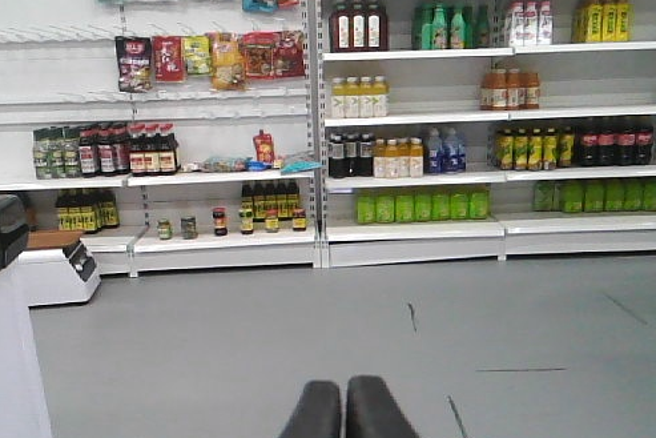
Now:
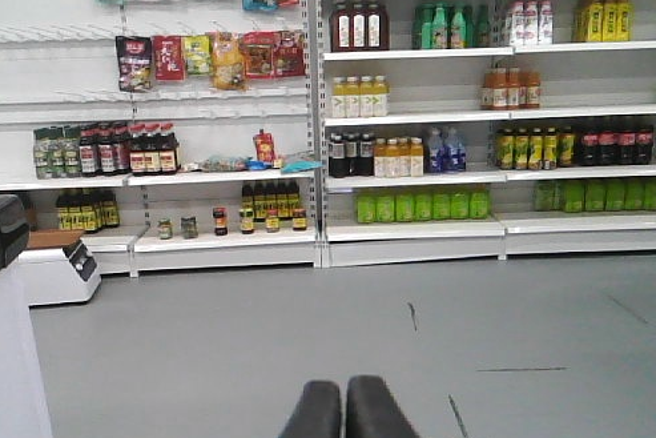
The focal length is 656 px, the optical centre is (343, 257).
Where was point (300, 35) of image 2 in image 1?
[299, 35]
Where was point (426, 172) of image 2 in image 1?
[426, 172]
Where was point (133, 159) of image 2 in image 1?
[133, 159]
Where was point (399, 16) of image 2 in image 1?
[399, 17]
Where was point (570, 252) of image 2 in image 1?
[569, 252]
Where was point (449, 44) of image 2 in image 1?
[448, 45]
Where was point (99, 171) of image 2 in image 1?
[98, 171]
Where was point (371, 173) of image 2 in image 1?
[371, 174]
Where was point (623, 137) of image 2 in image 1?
[622, 138]
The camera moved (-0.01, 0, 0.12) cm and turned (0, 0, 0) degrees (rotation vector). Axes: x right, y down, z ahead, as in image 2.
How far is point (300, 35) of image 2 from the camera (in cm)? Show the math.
Match in image 1: (299, 35)
Lens distortion: small
Without the rotation = (299, 35) rotated by (0, 0, 0) degrees = (299, 35)
Shift in x = 299 - 300 = -1 px, too small to triangulate
Estimated depth ~ 327.2 cm
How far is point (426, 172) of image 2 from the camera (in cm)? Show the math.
Match in image 1: (426, 172)
Lens distortion: small
Without the rotation = (426, 172) rotated by (0, 0, 0) degrees = (426, 172)
Shift in x = 426 - 426 = 0 px, too small to triangulate
Estimated depth ~ 328.5 cm
